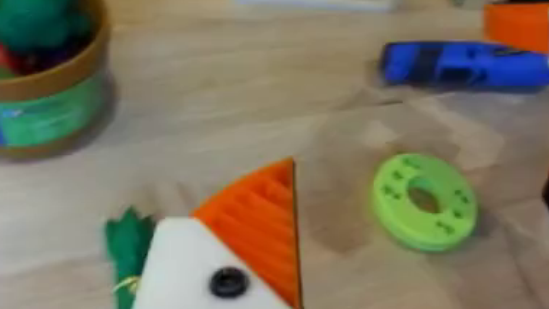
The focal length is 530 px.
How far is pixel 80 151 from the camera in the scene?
0.42 metres

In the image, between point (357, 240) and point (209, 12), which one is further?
point (209, 12)

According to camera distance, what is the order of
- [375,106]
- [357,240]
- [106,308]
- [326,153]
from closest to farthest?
1. [106,308]
2. [357,240]
3. [326,153]
4. [375,106]

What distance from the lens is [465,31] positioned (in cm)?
61.2

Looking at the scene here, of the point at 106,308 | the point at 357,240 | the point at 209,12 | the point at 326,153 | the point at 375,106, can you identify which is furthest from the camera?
the point at 209,12

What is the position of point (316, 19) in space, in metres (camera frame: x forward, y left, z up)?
(0.576, -0.046, 0.148)

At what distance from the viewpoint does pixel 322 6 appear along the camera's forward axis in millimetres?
590

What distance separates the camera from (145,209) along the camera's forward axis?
0.40 m

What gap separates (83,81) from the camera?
37.1 cm

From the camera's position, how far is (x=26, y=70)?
0.40 metres

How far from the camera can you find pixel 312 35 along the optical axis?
0.56 metres

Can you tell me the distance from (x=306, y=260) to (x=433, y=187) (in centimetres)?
13.4

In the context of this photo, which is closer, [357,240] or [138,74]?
[357,240]

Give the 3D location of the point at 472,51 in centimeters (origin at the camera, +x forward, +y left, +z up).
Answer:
(52.4, -20.1, 10.4)

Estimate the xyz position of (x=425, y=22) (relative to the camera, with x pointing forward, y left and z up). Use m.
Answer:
(0.609, -0.176, 0.154)

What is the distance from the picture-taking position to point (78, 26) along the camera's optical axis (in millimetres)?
408

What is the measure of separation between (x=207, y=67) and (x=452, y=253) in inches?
10.90

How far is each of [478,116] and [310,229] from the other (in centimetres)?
23.2

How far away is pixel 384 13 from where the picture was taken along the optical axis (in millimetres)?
605

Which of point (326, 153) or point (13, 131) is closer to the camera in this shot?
point (13, 131)

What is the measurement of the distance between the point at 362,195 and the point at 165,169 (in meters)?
0.16

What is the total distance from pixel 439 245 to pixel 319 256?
0.10m

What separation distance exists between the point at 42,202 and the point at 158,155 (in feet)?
0.30
